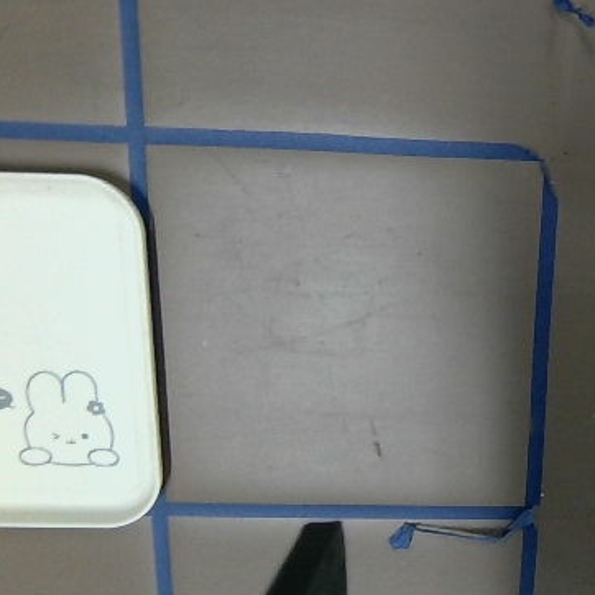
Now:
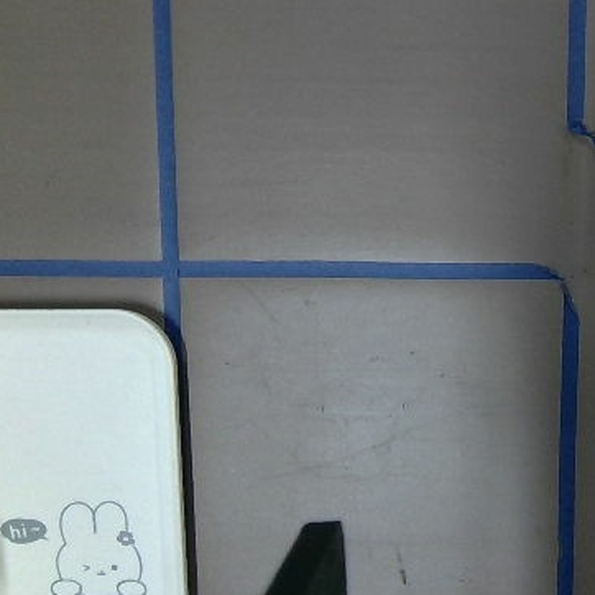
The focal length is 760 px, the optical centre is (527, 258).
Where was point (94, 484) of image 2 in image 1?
[61, 353]
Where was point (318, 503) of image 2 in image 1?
[292, 377]
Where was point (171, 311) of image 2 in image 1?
[137, 179]
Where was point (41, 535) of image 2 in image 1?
[7, 403]
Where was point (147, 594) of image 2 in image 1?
[119, 462]
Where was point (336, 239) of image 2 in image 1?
[311, 110]
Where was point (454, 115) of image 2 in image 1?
out of view
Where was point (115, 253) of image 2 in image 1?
[77, 117]
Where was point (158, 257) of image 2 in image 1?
[122, 122]
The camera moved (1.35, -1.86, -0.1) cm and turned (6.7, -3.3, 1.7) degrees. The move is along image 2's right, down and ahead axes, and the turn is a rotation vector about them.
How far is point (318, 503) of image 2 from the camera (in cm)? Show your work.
In image 1: (292, 377)
Lens distortion: small
With the camera's turn undone = (292, 377) rotated by (-6.7, 3.3, -1.7) degrees = (339, 474)
Disparity in y = 474 - 503 = -29 px
Pixels from centre = 474 - 258 = 216 px
Depth = (focal length * move down - pixels from centre * move ahead) / disparity = (760 * (-1.86) - 216 * (-0.1)) / (-29) = (-1413.6 - (-21.6)) / (-29) = -1392 / (-29) = 48.0 cm
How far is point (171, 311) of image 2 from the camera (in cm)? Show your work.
In image 1: (137, 179)
Lens distortion: small
With the camera's turn undone = (137, 179) rotated by (-6.7, 3.3, -1.7) degrees = (192, 280)
Disparity in y = 280 - 311 = -31 px
Pixels from centre = 280 - 258 = 22 px
Depth = (focal length * move down - pixels from centre * move ahead) / disparity = (760 * (-1.86) - 22 * (-0.1)) / (-31) = (-1413.6 - (-2.2)) / (-31) = -1411.4 / (-31) = 45.5 cm
